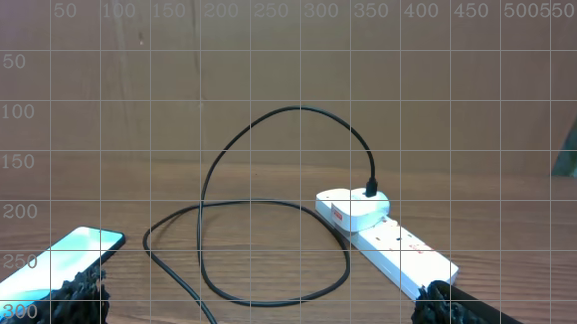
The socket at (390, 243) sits three hundred eleven millimetres from the gripper's fingertips.
